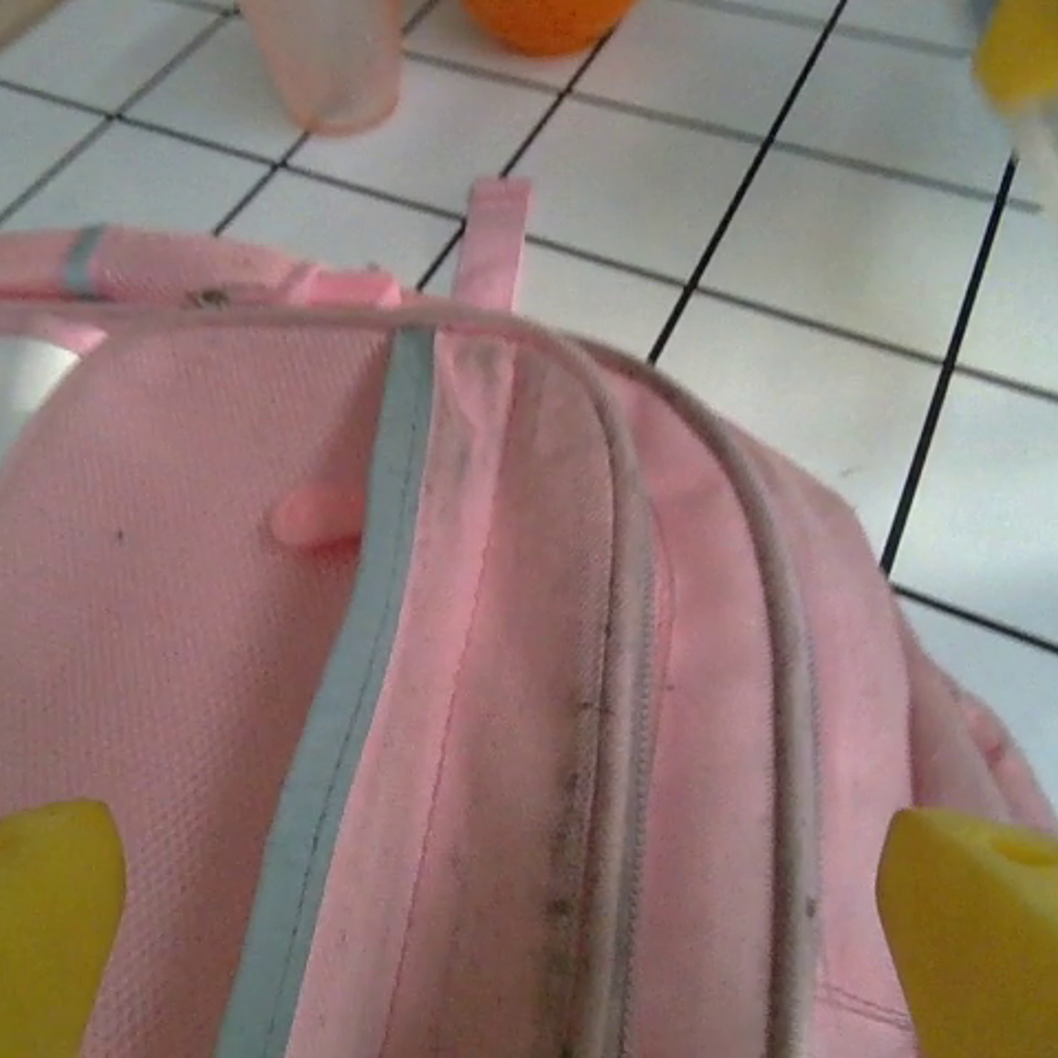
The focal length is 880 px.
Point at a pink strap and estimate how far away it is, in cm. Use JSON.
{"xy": [497, 225], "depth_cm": 37.1}
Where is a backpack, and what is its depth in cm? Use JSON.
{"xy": [501, 710], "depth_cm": 13.6}
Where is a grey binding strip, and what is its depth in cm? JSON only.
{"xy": [261, 1008], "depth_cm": 11.4}
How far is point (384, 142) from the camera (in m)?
0.407
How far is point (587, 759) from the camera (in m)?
0.126
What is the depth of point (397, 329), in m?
0.176
